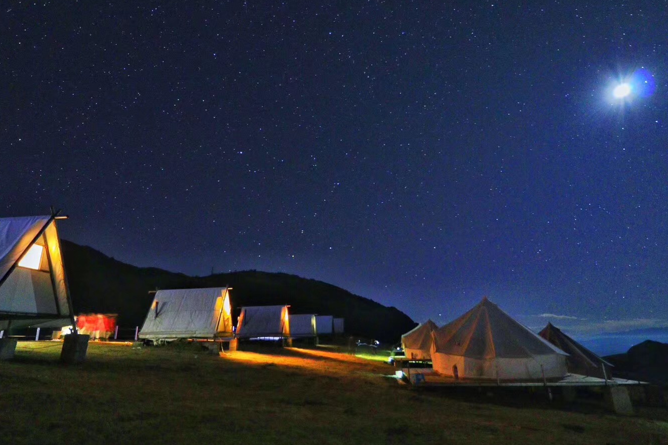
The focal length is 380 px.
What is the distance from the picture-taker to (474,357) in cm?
1766

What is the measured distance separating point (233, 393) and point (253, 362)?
10.0 meters

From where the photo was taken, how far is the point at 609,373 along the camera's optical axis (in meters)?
19.4

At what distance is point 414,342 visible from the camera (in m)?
31.6

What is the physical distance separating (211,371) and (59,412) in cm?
1034

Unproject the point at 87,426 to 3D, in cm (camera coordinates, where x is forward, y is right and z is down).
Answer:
(579, -387, 321)

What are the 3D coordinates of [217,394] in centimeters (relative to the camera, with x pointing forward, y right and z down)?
(1107, -346, 510)

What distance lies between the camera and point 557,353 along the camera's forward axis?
17.7 m

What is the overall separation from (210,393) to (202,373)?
491cm

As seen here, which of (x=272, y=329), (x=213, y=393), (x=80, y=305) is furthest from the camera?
(x=80, y=305)

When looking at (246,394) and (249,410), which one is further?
(246,394)

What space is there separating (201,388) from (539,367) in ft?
46.9

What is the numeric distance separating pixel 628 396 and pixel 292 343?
107ft

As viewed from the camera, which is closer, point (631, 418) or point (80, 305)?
point (631, 418)

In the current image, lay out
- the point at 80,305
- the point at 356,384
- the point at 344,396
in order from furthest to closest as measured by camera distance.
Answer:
the point at 80,305
the point at 356,384
the point at 344,396

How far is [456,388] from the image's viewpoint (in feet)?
56.3

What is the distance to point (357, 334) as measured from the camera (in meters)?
74.8

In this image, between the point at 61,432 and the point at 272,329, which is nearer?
the point at 61,432

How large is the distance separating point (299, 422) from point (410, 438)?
2.40 meters

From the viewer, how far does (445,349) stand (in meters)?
19.6

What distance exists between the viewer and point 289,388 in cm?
1379

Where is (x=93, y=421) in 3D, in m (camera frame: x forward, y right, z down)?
(6.10, -3.97, 3.30)

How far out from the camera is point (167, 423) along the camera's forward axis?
6622 millimetres
